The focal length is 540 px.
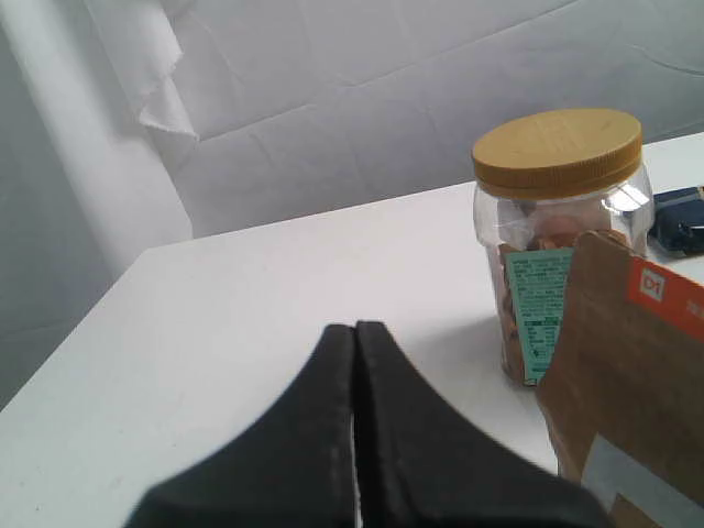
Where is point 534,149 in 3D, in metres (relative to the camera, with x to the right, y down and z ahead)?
(0.096, -0.047, 0.284)

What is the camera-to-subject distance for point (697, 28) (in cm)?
70.9

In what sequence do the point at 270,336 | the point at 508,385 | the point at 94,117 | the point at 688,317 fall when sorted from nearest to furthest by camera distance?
1. the point at 688,317
2. the point at 508,385
3. the point at 270,336
4. the point at 94,117

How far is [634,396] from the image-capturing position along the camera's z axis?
189 mm

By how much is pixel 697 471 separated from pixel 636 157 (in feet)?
0.49

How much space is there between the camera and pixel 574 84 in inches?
29.54

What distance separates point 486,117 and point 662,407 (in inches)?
25.38

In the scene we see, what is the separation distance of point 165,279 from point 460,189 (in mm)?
366

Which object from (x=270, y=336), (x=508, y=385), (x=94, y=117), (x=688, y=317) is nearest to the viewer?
(x=688, y=317)

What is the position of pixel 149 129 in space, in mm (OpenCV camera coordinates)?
(-290, -159, 786)

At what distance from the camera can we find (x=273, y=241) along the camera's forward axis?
663 millimetres

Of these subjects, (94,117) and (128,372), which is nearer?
(128,372)

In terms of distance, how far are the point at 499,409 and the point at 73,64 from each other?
65.8cm

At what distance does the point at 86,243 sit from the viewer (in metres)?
0.80

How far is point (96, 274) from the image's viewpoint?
2.710ft

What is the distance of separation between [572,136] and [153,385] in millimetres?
391

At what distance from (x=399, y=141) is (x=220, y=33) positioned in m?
0.28

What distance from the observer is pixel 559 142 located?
0.28 m

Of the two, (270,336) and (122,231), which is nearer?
(270,336)

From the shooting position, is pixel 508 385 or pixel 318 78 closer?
pixel 508 385

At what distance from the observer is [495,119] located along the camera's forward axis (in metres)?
0.78

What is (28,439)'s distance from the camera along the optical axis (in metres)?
0.46

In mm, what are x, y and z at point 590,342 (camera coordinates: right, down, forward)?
(91, 39, 206)
